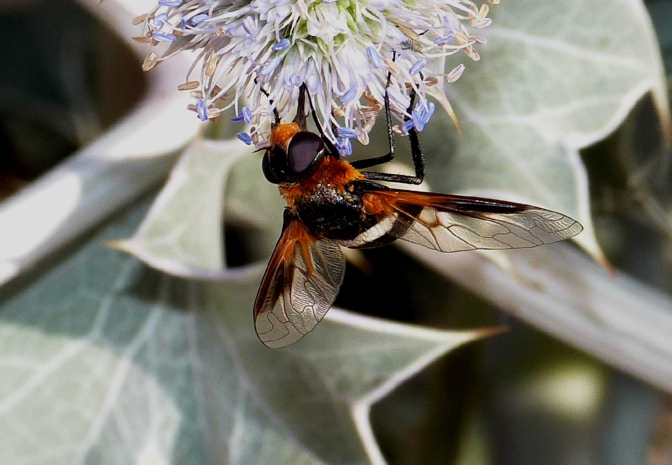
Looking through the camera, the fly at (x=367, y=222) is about 69mm away.
